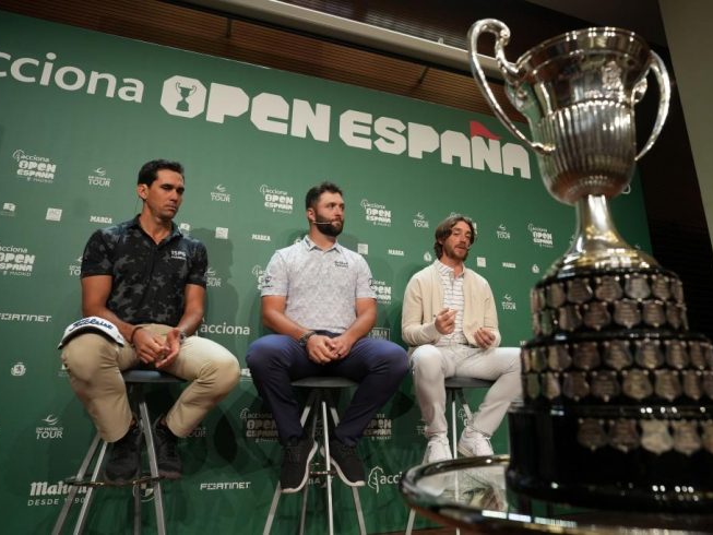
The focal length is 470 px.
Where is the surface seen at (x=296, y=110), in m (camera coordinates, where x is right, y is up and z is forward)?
(-0.40, 1.05, 3.18)

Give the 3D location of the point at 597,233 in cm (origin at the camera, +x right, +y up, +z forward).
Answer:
(34, 5, 67)

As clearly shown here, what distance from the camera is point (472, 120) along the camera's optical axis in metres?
3.69

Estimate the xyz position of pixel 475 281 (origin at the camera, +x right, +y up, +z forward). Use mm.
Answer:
(692, -79, 2774)

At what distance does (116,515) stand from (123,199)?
1.60 meters

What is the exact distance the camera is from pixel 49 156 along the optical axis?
2.57 meters

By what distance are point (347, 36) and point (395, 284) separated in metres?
1.72

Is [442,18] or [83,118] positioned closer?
[83,118]

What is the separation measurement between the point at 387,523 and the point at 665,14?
4053 millimetres

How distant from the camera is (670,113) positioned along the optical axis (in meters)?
4.09

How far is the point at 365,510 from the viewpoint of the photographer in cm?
251

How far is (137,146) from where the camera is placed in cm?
276

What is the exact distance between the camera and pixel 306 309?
2.36 m

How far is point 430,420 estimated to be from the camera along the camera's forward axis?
2066mm

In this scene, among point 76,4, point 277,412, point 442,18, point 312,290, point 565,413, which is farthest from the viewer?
point 442,18

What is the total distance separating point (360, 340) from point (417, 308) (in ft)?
1.70

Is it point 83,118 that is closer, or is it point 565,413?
point 565,413

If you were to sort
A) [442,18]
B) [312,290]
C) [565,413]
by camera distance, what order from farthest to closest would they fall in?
[442,18] > [312,290] > [565,413]

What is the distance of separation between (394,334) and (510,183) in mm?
1563

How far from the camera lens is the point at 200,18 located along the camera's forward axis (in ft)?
10.1

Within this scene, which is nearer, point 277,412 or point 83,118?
point 277,412

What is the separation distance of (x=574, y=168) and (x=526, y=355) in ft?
0.88

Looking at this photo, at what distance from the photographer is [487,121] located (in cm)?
374
